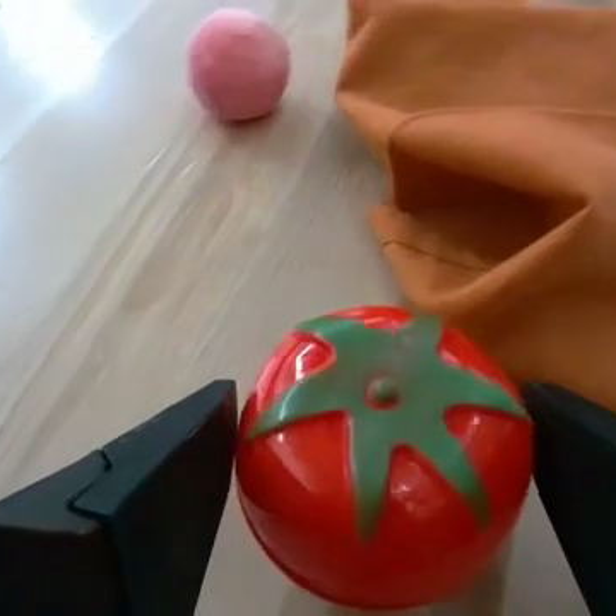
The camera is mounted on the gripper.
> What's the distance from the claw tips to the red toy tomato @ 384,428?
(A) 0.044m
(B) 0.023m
(B) 0.023m
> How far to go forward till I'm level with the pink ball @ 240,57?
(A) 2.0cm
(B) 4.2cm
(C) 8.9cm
(C) 8.9cm
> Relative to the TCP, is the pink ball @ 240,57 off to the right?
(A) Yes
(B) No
(B) No
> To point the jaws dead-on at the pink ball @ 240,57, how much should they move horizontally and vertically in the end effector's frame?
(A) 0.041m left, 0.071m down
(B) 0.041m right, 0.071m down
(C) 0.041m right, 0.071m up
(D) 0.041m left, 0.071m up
(D) 0.041m left, 0.071m up
